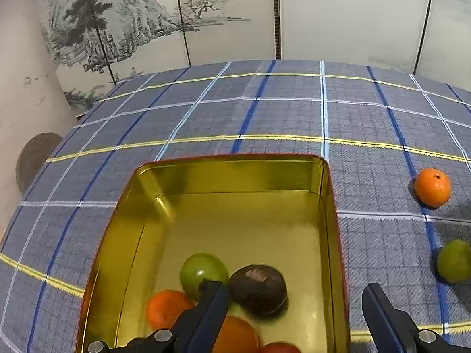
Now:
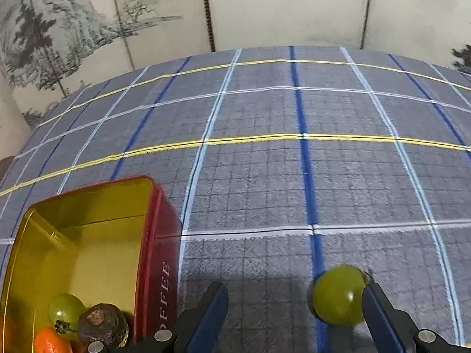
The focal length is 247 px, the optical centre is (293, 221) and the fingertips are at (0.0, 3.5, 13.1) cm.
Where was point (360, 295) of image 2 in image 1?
out of view
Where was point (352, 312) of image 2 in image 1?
[470, 275]
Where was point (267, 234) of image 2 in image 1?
[397, 217]
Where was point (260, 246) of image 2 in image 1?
[393, 225]
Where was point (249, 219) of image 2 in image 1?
[380, 205]
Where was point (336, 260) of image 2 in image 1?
[443, 241]
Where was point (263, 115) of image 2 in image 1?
[368, 126]
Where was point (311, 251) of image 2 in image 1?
[427, 233]
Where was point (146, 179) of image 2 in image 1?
[312, 156]
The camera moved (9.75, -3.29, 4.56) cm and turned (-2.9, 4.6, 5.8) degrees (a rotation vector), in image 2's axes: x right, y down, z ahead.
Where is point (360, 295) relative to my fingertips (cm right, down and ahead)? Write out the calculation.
Same point in image 1: out of view, so can't triangulate
Depth ≈ 12.8 cm
Right of the camera ≈ 3.7 cm
Down from the camera ≈ 4.1 cm
Offset = (right, down, depth) − fingertips = (3.7, 4.1, 12.8) − (0.0, 3.5, 13.1) = (3.7, 0.6, -0.3) cm
Between the fingers? maybe
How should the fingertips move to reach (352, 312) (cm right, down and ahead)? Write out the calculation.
Same point in image 1: (470, 275)
Lens distortion: too large to triangulate
Depth ≈ 12.7 cm
Right of the camera ≈ 3.3 cm
Down from the camera ≈ 5.0 cm
Offset = (right, down, depth) − fingertips = (3.3, 5.0, 12.7) − (0.0, 3.5, 13.1) = (3.3, 1.5, -0.4) cm
Between the fingers? maybe
